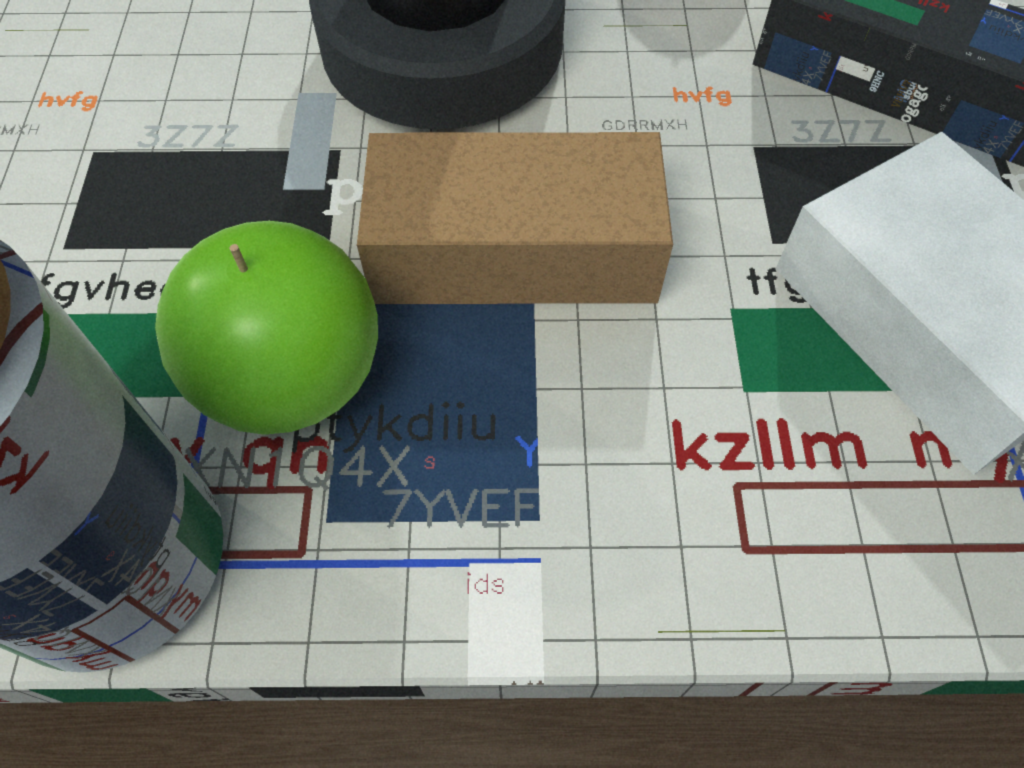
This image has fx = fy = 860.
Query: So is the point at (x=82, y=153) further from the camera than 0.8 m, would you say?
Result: No.
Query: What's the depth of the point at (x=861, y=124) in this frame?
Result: 0.372 m.
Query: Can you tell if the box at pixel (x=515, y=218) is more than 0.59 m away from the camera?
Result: No.
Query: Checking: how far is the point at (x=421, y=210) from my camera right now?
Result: 0.301 m.
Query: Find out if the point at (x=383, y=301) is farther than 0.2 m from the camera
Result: Yes.
